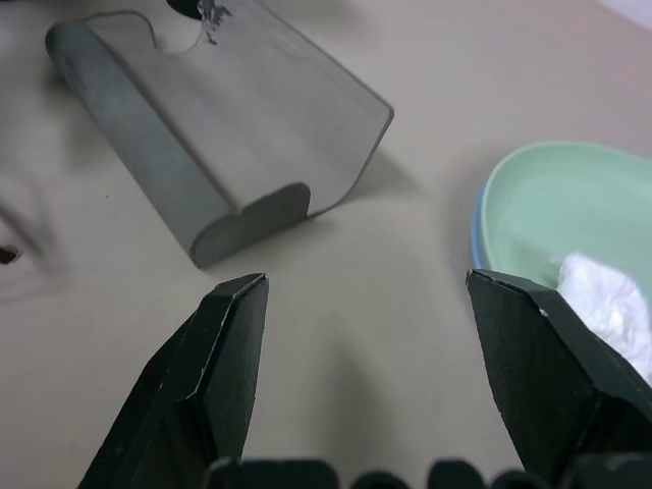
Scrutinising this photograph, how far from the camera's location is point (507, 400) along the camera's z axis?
81mm

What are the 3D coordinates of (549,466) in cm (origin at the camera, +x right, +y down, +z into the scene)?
(4.0, 3.9, 6.9)

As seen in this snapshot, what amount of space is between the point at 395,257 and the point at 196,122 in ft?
0.415

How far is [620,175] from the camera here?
0.231 m

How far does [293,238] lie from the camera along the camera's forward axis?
0.187 metres

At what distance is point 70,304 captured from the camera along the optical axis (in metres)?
0.148

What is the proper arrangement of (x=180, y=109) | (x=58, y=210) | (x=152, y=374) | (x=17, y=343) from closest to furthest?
(x=152, y=374) < (x=17, y=343) < (x=58, y=210) < (x=180, y=109)

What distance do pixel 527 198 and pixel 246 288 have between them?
189 millimetres

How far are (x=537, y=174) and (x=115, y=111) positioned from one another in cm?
21.8

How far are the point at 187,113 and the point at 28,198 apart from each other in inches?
3.45

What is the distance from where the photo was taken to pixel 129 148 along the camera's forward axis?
0.566 feet

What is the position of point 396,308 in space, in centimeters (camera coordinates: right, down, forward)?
(3.3, 2.8, 17.7)

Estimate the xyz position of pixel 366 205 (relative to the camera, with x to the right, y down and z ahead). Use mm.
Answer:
(24, -20, 209)

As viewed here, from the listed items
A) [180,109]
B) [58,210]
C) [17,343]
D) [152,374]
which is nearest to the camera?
[152,374]

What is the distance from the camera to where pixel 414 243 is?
0.658ft

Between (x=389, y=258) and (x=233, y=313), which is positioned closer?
(x=233, y=313)

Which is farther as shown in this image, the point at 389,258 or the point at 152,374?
the point at 389,258

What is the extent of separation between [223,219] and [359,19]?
0.808 ft

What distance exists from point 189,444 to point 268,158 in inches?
6.49

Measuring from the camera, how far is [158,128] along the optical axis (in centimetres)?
17.2

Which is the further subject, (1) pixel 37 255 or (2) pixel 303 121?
(2) pixel 303 121

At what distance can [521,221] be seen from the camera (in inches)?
8.41

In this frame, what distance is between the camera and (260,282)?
9.6 centimetres
